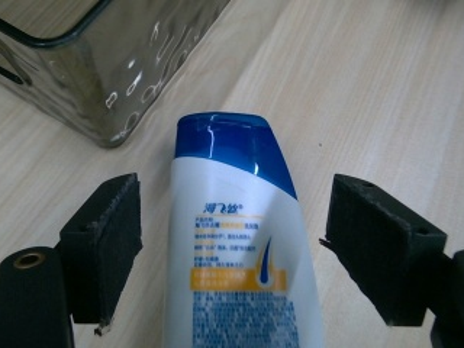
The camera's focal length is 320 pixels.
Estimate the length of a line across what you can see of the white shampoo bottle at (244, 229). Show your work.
Real size ≈ 5.2 cm
Endpoints: (168, 229), (303, 229)
Size in the image = 303 − 168 = 135 px
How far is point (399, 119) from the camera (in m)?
0.173
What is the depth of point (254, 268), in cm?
11.0
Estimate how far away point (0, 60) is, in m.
0.121
